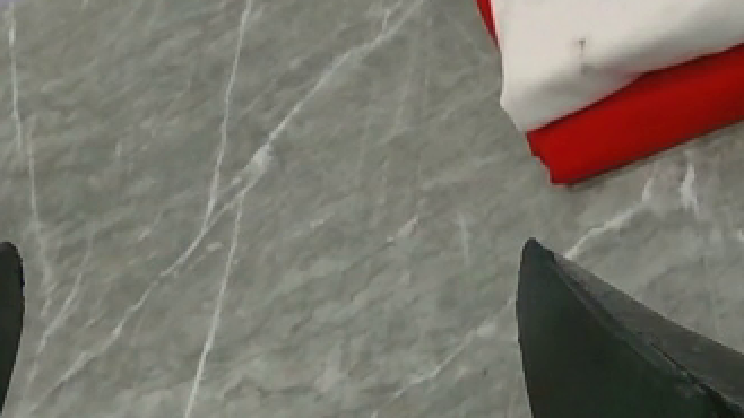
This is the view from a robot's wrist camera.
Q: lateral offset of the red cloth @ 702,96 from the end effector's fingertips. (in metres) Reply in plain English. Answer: About 0.168 m right.
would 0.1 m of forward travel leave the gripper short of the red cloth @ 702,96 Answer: yes
